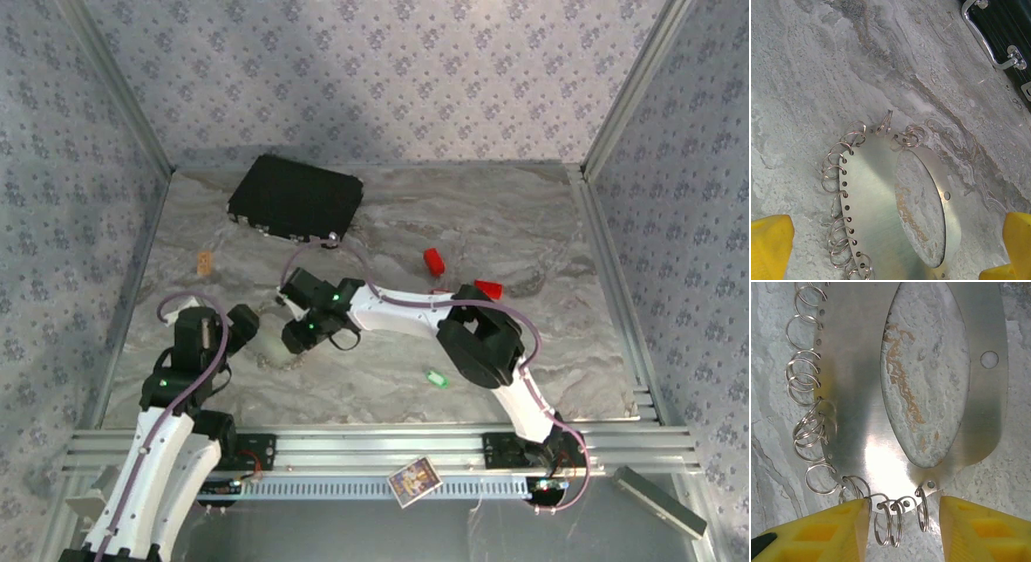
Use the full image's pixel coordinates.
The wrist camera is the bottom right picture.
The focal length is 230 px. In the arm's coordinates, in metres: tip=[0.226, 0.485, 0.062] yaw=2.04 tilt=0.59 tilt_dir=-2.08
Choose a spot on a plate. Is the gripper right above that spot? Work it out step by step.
Plate: at (854, 369)
Where the gripper would land: (928, 485)
Gap right in the picture ≈ -0.047 m
Gap up in the picture ≈ 0.072 m
Picture right, in the arm's axes = (cos(yaw), sin(yaw)) = (cos(2.04), sin(2.04)) = (-0.452, 0.892)
Picture up, in the arm's axes = (-sin(yaw), cos(yaw)) = (-0.892, -0.452)
Move = gap right × picture right + gap up × picture up = -0.047 × (-0.452, 0.892) + 0.072 × (-0.892, -0.452) = (-0.043, -0.074) m
Target = tip + move = (0.226, 0.485) + (-0.043, -0.074) = (0.183, 0.411) m
Length of the move = √((-0.043)² + (-0.074)²) = 0.086 m
Lined up (within 0.02 m)? 0.086 ≥ 0.02, so no
